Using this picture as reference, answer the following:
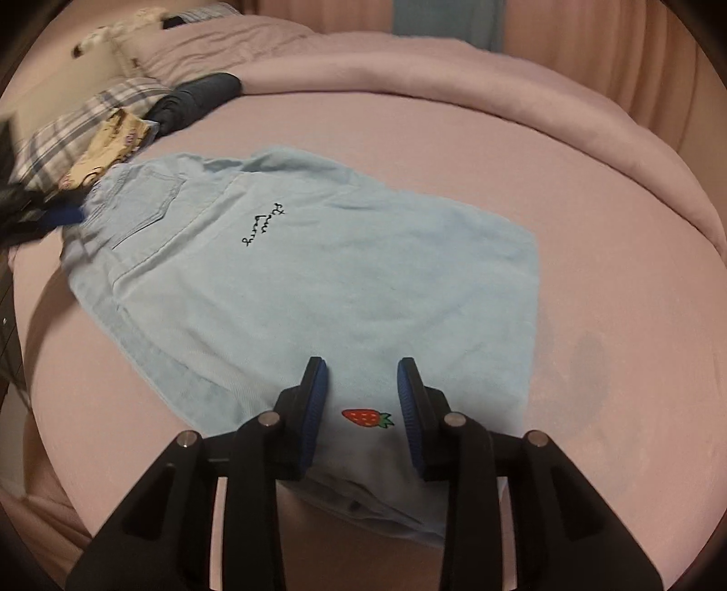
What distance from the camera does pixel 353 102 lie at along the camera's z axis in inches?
15.49

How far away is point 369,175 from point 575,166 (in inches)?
12.24

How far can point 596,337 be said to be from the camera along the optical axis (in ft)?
0.431

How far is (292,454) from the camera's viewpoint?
0.065m

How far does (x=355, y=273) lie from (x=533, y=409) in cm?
11.6

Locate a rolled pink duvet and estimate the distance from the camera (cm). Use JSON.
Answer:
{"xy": [500, 91], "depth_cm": 34.5}

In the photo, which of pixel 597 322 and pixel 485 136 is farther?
pixel 485 136

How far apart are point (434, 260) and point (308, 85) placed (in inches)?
22.21

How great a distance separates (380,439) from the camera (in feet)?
0.324

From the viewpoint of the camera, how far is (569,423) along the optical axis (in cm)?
10.3

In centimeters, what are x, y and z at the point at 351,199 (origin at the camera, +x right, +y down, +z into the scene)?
(-1.0, -6.6, 18.2)

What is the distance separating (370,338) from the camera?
12.5 cm

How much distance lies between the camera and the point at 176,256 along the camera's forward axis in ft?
0.522

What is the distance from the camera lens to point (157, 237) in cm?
16.9

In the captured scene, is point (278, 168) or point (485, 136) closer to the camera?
point (278, 168)

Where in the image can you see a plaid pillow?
(68,137)

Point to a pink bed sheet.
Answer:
(614, 273)

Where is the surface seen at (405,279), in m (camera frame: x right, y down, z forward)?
(0.020, -0.009, 0.144)

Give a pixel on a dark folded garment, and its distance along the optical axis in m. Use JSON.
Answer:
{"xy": [196, 102], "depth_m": 0.378}

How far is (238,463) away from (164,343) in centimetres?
10.3

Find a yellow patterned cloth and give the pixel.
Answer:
(109, 146)

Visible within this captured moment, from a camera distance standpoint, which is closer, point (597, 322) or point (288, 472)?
point (288, 472)
